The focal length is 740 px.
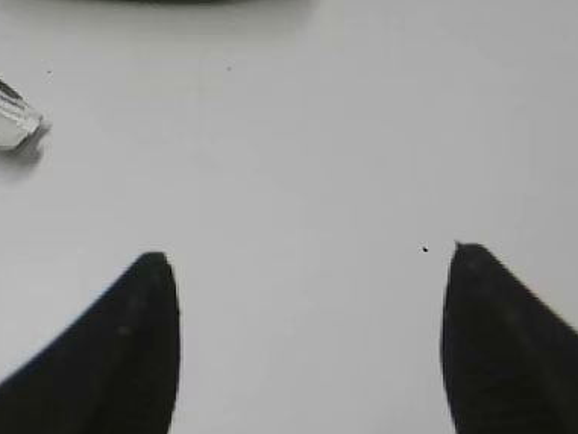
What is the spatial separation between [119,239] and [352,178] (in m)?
0.128

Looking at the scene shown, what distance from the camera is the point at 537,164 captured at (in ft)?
1.393

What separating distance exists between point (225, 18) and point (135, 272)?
38.8 centimetres

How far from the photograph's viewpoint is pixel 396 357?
360mm

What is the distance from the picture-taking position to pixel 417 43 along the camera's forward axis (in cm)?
47.1

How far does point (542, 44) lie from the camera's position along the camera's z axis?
18.77 inches

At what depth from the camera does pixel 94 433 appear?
81 millimetres

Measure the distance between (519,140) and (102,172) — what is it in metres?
0.239

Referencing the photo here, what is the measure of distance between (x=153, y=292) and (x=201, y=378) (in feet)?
0.837

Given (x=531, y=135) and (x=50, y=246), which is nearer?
(x=50, y=246)

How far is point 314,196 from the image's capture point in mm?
404

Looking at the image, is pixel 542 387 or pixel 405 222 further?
pixel 405 222

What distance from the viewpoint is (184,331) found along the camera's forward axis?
0.361 m

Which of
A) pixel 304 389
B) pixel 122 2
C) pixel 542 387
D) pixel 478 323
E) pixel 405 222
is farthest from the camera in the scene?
pixel 122 2

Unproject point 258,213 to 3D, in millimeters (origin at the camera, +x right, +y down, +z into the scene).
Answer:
(-16, -2, 397)

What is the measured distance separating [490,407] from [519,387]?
0.040ft

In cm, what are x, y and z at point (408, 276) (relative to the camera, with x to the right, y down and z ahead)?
(6.1, 3.0, 38.2)

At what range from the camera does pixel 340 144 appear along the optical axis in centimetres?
42.4

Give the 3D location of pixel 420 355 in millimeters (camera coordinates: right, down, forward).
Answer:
(63, 66, 361)

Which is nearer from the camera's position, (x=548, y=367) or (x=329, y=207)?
(x=548, y=367)

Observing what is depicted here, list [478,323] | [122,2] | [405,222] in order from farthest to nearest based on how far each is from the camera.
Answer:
1. [122,2]
2. [405,222]
3. [478,323]

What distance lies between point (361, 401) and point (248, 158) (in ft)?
0.477

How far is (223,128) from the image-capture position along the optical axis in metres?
0.426
